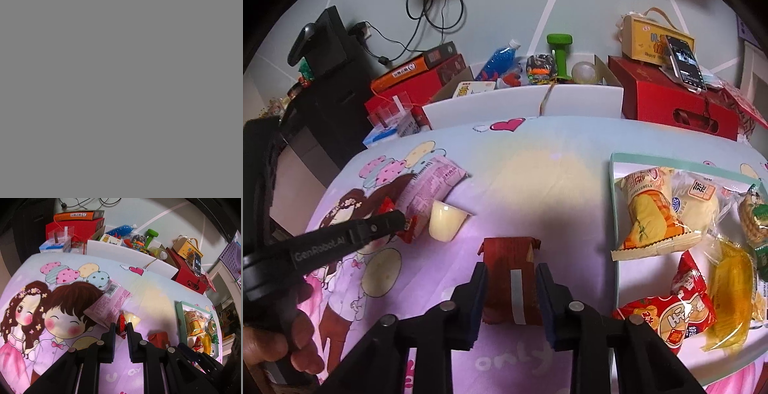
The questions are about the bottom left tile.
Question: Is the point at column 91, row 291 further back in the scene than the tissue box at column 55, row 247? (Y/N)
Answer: N

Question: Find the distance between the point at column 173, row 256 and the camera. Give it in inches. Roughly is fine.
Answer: about 17 inches

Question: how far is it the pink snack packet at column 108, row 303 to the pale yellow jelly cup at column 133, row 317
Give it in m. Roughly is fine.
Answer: about 0.05 metres

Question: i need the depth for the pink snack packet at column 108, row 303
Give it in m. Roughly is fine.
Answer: about 0.17 metres

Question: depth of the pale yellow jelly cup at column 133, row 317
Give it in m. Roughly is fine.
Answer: about 0.17 metres

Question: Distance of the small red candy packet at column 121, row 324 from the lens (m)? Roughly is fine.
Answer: about 0.12 metres

